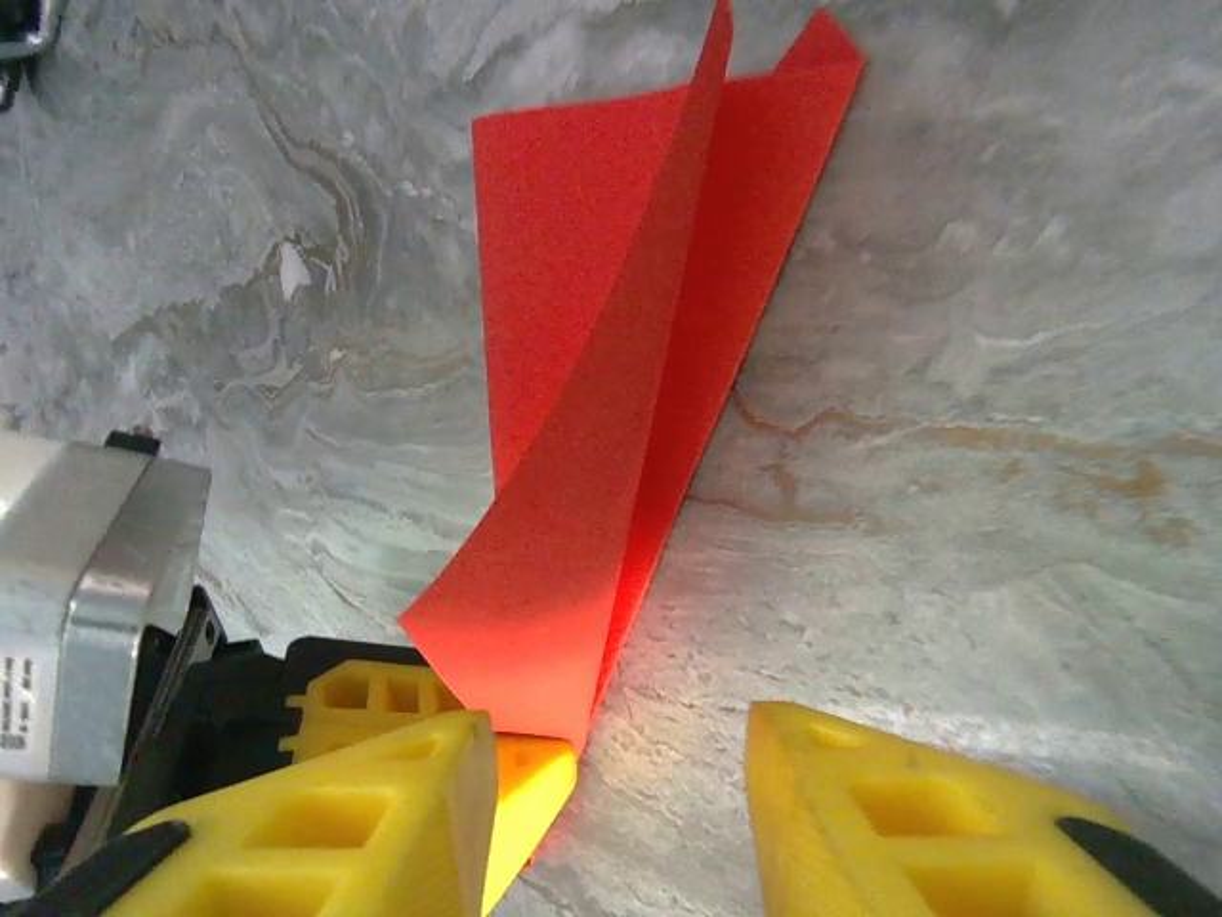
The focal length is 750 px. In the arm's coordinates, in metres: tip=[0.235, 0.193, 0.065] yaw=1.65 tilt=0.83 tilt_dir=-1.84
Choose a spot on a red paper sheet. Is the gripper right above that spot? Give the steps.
Red paper sheet: at (596, 392)
Where the gripper would land: (832, 623)
Gap right in the picture ≈ -0.021 m
Gap up in the picture ≈ 0.041 m
Picture right, in the arm's axes = (cos(yaw), sin(yaw)) = (cos(1.65), sin(1.65)) = (-0.079, 0.997)
Picture up, in the arm's axes = (-sin(yaw), cos(yaw)) = (-0.997, -0.079)
Move = gap right × picture right + gap up × picture up = -0.021 × (-0.079, 0.997) + 0.041 × (-0.997, -0.079) = (-0.039, -0.024) m
Target = tip + move = (0.235, 0.193) + (-0.039, -0.024) = (0.196, 0.169) m
Distance to move = √((-0.039)² + (-0.024)²) = 0.046 m
Lined up (within 0.02 m)? 0.046 ≥ 0.02, so no
